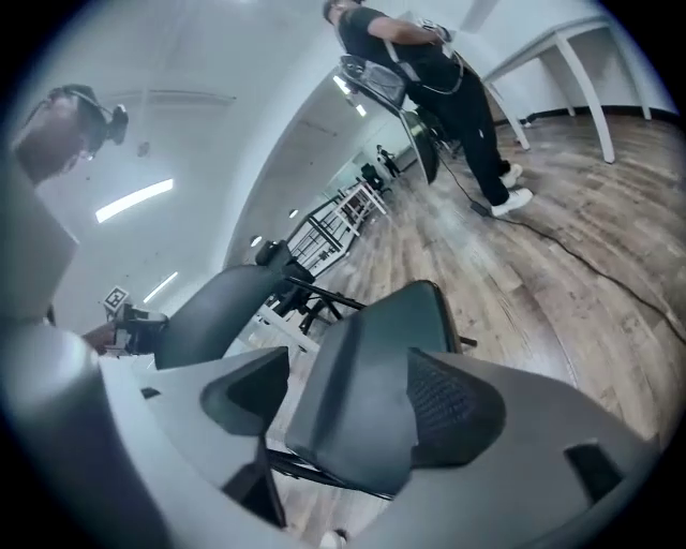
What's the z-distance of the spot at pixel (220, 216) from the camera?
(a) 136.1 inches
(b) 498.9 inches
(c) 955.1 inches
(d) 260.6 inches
(a) 136.1 inches
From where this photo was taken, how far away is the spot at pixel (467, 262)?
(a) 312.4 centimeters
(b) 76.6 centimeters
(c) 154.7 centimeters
(b) 76.6 centimeters
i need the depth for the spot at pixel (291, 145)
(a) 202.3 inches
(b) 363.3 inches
(a) 202.3 inches
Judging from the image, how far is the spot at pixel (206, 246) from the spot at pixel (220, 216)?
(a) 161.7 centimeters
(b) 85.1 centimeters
(a) 161.7 centimeters
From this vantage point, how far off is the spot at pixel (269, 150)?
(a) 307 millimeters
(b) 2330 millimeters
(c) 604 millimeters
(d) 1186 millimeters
(b) 2330 millimeters
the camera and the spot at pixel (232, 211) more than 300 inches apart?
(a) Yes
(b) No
(b) No
